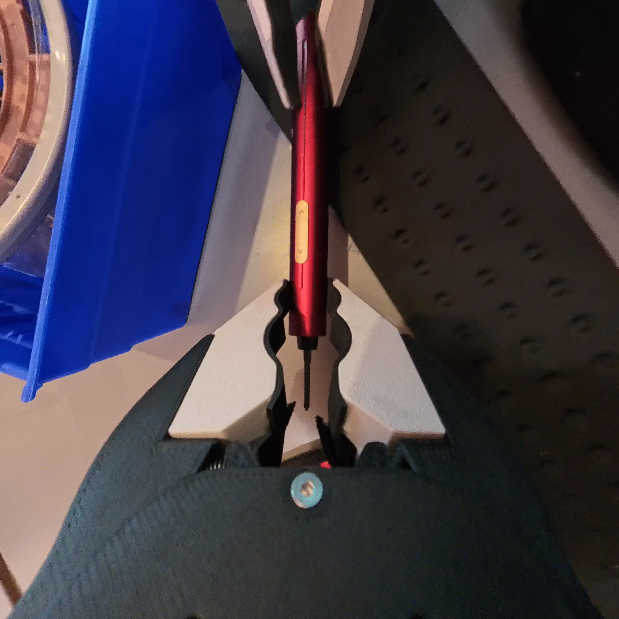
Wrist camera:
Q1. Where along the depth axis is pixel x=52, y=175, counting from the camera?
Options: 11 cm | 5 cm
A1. 11 cm

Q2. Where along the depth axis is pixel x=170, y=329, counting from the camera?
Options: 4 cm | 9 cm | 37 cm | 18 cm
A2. 18 cm

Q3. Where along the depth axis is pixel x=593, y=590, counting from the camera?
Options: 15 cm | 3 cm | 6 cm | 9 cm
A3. 15 cm

